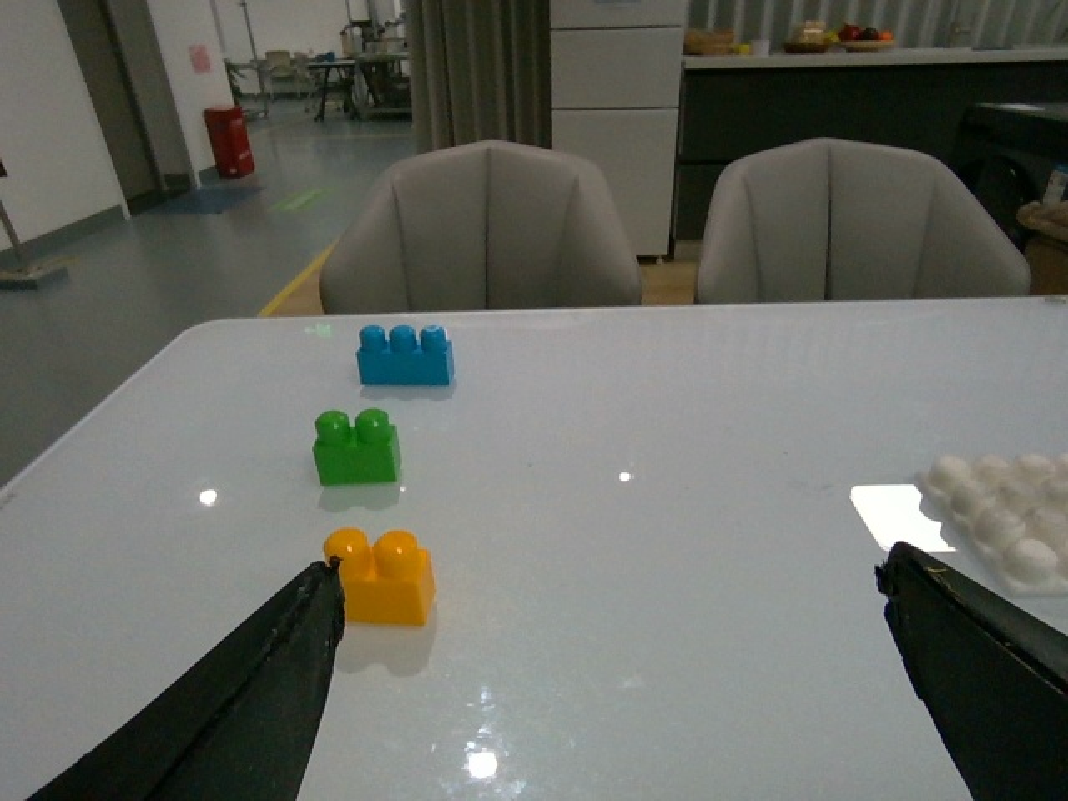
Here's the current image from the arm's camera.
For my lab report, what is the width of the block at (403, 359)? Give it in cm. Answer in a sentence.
The block at (403, 359) is roughly 6.2 cm across.
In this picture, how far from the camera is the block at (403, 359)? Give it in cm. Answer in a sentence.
The camera sees the block at (403, 359) at a depth of 68.7 cm.
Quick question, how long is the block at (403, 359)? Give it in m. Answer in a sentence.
In real life, the block at (403, 359) is about 0.097 m long.
